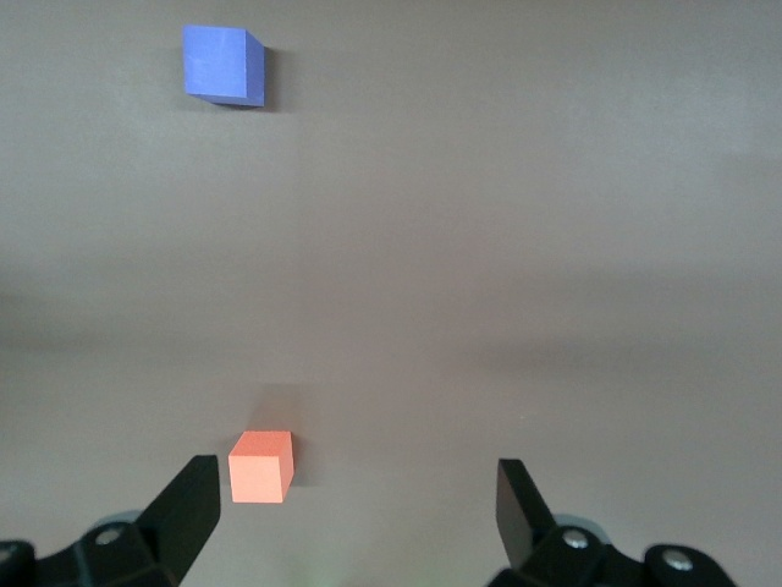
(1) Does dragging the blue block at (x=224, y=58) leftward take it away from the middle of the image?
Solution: yes
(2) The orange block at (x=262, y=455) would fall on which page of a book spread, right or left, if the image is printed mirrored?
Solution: right
